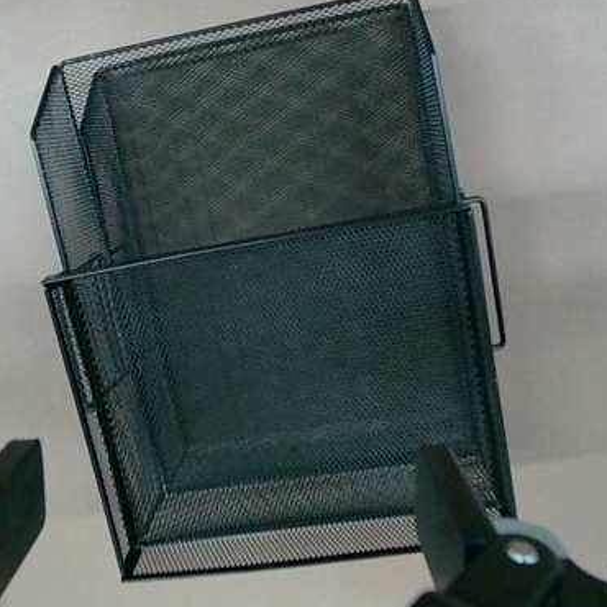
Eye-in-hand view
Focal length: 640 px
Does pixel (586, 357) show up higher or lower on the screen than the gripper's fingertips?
higher
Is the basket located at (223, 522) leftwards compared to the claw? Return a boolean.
true
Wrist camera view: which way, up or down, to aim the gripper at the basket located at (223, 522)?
down
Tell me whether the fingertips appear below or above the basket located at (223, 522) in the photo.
above
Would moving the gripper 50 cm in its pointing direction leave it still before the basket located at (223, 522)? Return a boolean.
false
